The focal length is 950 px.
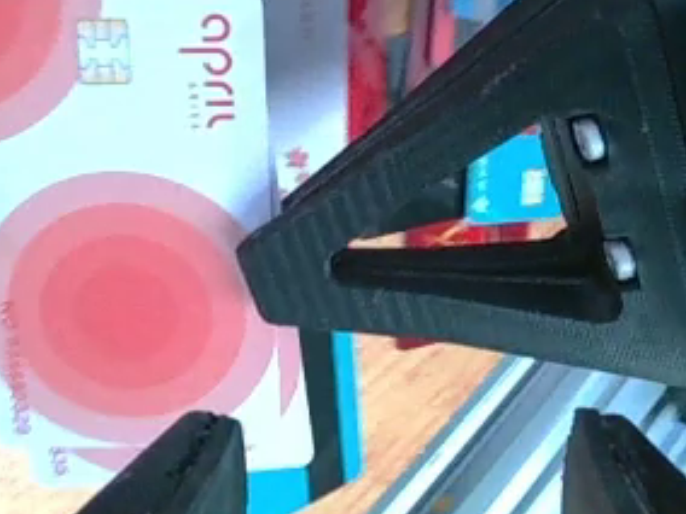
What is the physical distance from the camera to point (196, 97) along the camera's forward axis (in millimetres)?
165

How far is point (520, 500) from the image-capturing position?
32.6 centimetres

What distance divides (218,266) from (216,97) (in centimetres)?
3.1

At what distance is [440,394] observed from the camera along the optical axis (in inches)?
11.43

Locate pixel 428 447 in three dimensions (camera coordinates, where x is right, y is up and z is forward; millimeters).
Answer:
(26, -56, 292)

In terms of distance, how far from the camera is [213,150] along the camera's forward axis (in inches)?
6.63

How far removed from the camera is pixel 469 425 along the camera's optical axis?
303 millimetres

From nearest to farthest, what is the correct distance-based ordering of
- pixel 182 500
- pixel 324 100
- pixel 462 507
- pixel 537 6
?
pixel 182 500 < pixel 537 6 < pixel 324 100 < pixel 462 507

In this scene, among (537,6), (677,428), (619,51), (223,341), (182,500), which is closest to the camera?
(182,500)

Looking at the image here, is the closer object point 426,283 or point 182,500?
point 182,500

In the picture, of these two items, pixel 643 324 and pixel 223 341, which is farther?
pixel 223 341

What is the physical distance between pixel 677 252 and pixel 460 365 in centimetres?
15.3

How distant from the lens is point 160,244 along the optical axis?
0.574 ft

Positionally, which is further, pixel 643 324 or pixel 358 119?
pixel 358 119

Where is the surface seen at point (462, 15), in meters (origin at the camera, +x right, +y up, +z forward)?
(0.033, 0.067, 0.256)

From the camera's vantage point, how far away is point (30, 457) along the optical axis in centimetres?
19.1

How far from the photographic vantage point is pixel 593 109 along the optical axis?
14.0cm

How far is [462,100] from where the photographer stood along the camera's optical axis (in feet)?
0.48

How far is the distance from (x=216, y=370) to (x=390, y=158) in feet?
0.19

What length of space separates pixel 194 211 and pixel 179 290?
0.01 meters

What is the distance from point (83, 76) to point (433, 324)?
0.244ft

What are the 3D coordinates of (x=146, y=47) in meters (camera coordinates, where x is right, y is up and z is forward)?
(-0.034, 0.037, 0.163)

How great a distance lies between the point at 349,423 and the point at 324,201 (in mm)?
122
